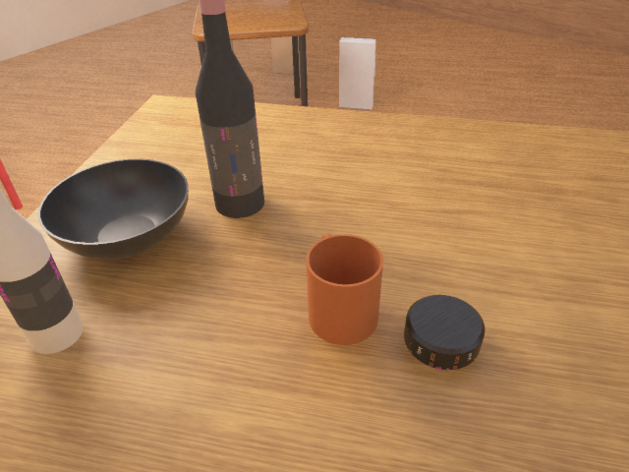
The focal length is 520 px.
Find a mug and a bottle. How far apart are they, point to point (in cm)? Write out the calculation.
Mug: pixel (344, 303), depth ≈ 54.6 cm
Bottle: pixel (228, 120), depth ≈ 67.2 cm
Gap across the image ≈ 26.2 cm
Depth gap = 67.2 − 54.6 = 12.6 cm
Distance = √(gap across the image² + depth gap²) = √(26.2² + 12.6²) = 29.1 cm
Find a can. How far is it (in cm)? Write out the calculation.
Position in the image: (443, 331)
Edge pixels: (405, 322), (482, 341)
Size in the image = √((482 − 405)² + (341 − 322)²) = 79 px
Physical size ≈ 8.1 cm
Distance from the camera = focal length × physical size / size in the image = 520 × 8.1 / 79 = 53.3 cm
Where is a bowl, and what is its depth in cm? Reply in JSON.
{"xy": [115, 207], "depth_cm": 78.3}
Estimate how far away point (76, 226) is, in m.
0.74
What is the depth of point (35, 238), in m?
0.52
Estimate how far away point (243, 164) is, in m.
0.72
